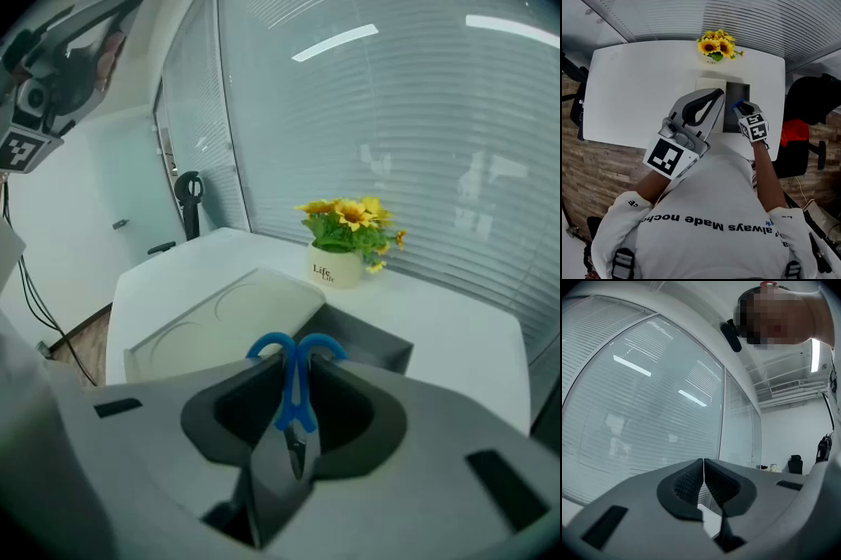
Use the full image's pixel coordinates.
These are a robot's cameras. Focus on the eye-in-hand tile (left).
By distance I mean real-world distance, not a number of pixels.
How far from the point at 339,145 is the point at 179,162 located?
1.337 metres

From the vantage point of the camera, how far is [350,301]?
0.285 m

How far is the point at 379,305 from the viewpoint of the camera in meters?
0.262

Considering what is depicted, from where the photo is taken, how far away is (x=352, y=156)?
29.2 centimetres

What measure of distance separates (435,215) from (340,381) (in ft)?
1.185

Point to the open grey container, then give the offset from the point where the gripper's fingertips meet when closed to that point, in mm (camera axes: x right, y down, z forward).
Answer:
(366, 339), offset (102, 23, 77)

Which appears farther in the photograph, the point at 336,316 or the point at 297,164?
the point at 297,164

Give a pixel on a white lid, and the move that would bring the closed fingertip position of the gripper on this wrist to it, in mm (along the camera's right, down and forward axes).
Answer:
(213, 323), offset (-86, 1, 90)

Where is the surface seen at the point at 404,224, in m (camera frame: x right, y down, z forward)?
(0.266, -0.120, 0.292)

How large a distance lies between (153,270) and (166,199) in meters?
1.876

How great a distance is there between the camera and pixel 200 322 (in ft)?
0.663

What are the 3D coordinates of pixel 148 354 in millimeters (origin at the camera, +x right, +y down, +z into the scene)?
(-161, 89, 168)

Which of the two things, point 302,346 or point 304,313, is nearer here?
point 302,346

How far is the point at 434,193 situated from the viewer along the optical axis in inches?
8.40

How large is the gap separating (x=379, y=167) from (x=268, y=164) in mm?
347

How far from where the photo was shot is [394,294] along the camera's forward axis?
27.4 cm

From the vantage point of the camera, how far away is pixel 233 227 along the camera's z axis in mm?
840

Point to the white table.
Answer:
(458, 327)

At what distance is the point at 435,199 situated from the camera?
217 mm

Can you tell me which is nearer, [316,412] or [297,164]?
[316,412]
